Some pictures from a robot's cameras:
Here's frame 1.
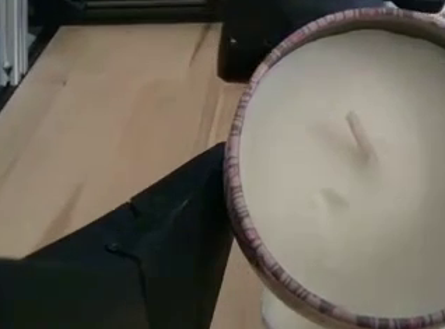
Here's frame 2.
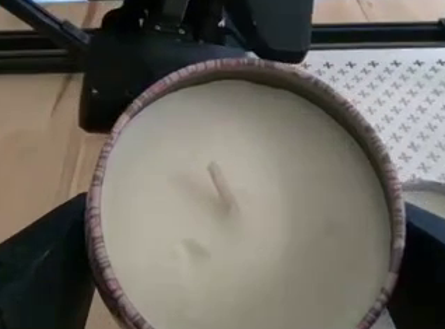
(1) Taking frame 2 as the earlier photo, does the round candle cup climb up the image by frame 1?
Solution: yes
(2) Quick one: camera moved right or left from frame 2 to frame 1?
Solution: left
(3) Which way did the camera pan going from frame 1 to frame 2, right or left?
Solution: right
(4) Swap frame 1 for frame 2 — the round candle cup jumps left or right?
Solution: left
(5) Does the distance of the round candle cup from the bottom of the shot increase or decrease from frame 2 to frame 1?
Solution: increase
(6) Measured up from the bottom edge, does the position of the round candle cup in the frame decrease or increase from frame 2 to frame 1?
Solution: increase
